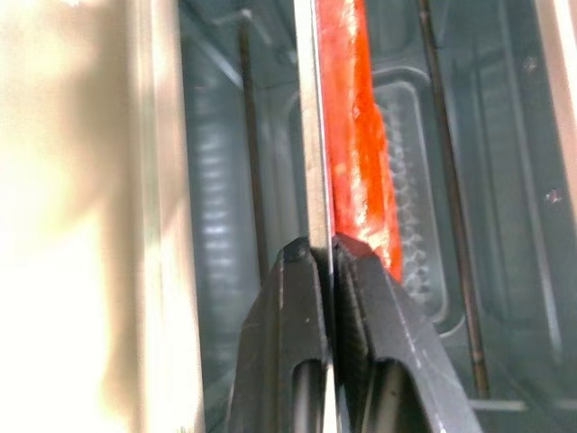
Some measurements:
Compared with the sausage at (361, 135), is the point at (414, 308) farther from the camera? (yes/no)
no

